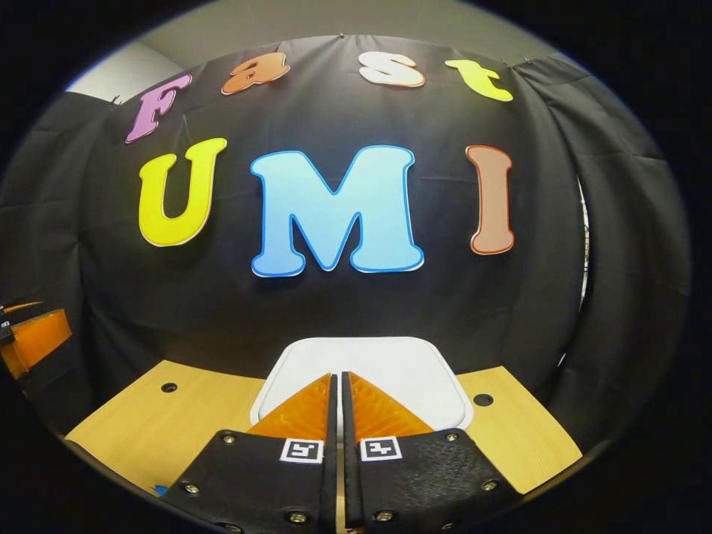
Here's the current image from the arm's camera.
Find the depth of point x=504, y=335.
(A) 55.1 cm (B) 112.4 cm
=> A
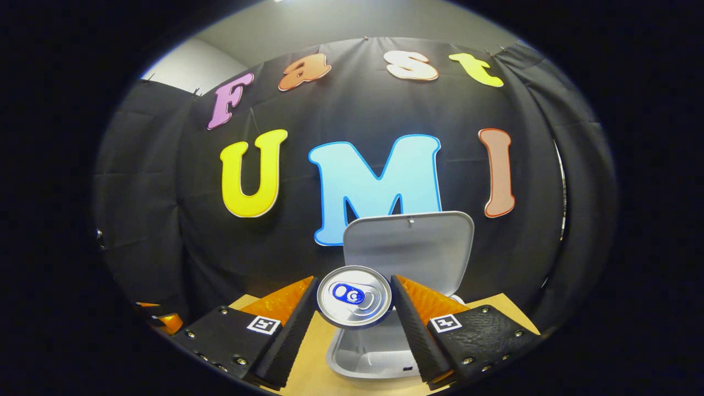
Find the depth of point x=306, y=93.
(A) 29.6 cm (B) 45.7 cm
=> B
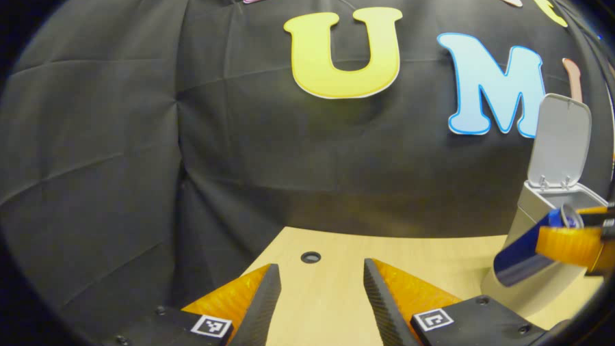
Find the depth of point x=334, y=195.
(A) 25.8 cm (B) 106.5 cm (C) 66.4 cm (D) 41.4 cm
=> C
